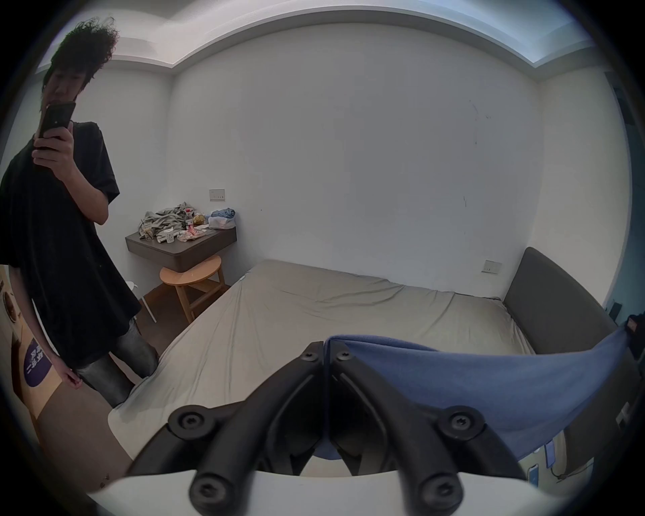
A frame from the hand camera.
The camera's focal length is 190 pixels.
[request] How distant is the spot at (322,177) from the spot at (304,277), in millimeters? Format: JSON
[reply] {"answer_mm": 667}
[request] Straight-line distance, the spot at (389,112) to the spot at (445,260), in millimeters? Format: JSON
[reply] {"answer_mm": 1028}
[request] Tell me the distance from the viewpoint to the spot at (304,277). Use millimeters. Format: JSON
[reply] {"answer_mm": 1282}
